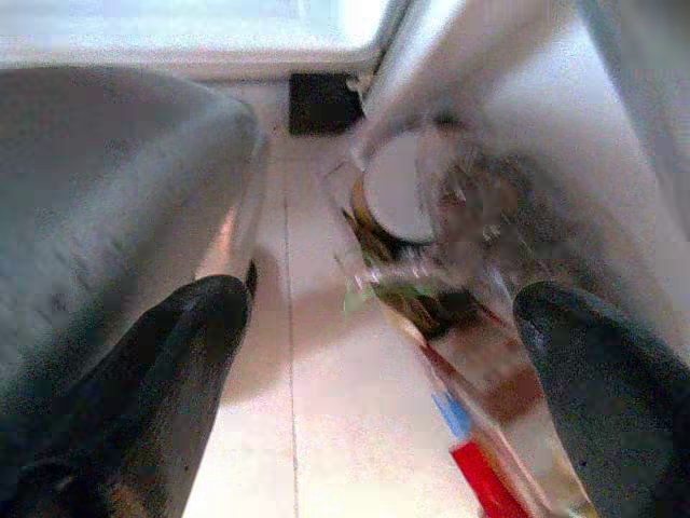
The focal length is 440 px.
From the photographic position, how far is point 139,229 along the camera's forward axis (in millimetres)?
109

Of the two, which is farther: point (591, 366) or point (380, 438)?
point (380, 438)

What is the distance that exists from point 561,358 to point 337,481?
1.727 ft

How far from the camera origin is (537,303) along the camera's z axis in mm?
94

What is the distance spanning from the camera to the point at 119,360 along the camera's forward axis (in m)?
0.066

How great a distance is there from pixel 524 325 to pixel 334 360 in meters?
0.457

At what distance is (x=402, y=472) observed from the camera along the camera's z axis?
0.544 metres

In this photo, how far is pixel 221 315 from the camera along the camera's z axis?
0.282 feet

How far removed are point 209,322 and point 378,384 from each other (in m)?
0.491

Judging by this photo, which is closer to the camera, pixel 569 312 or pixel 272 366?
pixel 569 312

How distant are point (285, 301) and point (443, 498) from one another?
0.317 m

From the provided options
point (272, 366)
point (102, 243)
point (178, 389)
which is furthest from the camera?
point (272, 366)

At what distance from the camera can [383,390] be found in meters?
0.544

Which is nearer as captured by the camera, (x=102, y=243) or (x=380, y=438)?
(x=102, y=243)

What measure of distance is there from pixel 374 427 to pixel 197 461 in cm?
50.2

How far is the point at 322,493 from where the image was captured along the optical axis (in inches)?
21.17

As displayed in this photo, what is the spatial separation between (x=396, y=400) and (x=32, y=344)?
20.18 inches

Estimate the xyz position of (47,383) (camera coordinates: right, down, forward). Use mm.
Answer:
(-52, 22, 75)

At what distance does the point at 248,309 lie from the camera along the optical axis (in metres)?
0.104

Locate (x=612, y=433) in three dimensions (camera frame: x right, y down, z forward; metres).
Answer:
(0.044, 0.029, 0.071)

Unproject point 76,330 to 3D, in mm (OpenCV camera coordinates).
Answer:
(-52, 15, 83)

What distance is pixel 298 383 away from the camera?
0.535 m

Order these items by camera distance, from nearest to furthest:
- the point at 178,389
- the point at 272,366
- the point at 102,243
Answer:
the point at 178,389 → the point at 102,243 → the point at 272,366
